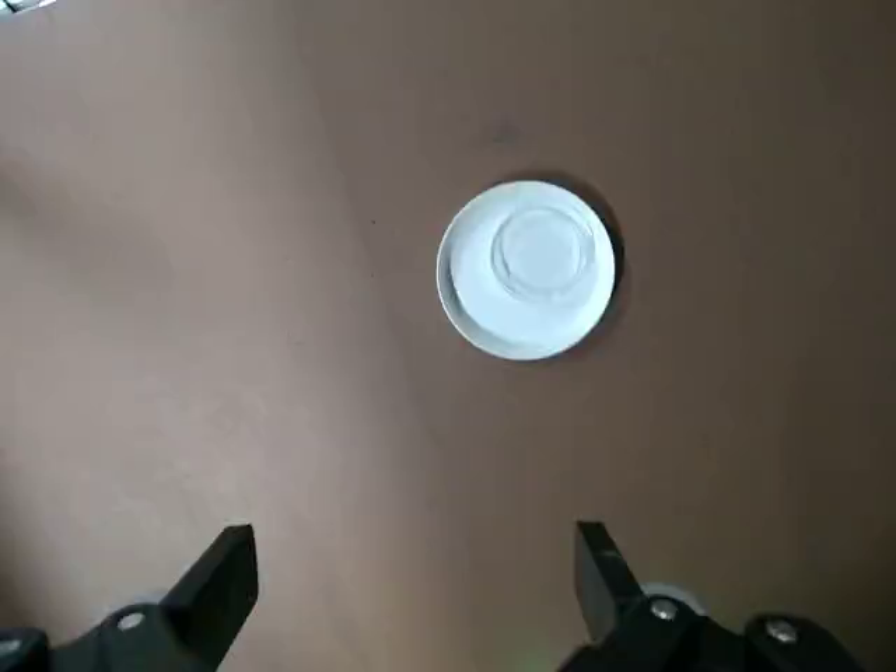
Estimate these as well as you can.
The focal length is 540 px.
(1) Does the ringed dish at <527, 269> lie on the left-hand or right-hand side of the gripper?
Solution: Right.
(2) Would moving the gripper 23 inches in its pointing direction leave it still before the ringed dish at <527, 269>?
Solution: No.
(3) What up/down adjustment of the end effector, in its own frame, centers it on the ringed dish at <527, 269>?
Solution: Up 3.1 inches.
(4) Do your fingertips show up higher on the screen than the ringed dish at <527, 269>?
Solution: No.
